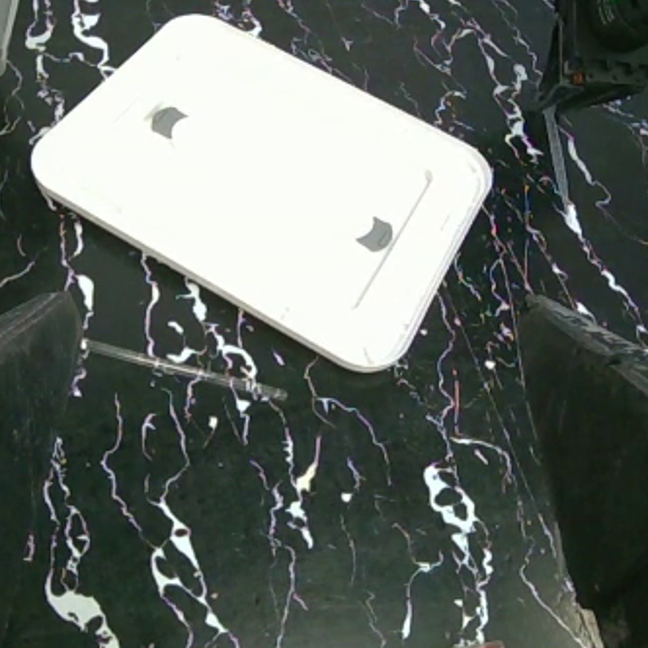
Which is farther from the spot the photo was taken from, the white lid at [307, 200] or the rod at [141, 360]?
white lid
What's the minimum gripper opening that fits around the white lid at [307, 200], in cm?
29.0
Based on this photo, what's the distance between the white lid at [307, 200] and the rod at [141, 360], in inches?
6.7
